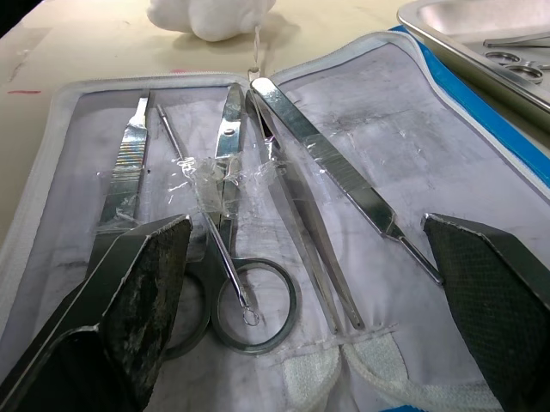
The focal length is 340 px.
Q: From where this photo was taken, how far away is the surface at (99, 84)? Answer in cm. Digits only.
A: 15.6
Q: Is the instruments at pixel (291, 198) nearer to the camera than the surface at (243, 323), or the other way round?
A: surface at (243, 323)
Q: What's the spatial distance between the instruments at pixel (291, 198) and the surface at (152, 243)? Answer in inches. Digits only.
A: 2.1
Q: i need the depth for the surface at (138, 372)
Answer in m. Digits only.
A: 0.063
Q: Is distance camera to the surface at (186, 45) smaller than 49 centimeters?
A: yes
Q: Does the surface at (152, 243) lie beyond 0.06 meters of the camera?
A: yes
